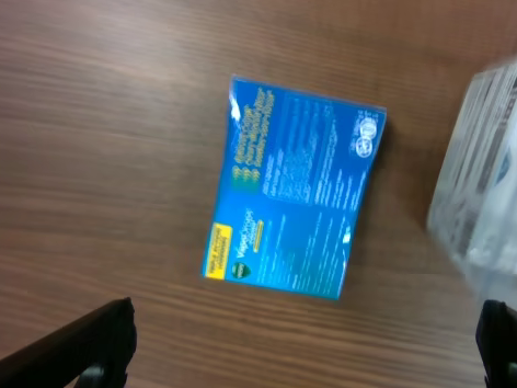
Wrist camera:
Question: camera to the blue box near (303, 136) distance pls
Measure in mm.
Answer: about 185 mm

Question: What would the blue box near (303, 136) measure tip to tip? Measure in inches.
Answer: about 4.3 in

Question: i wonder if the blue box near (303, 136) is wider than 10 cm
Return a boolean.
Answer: false

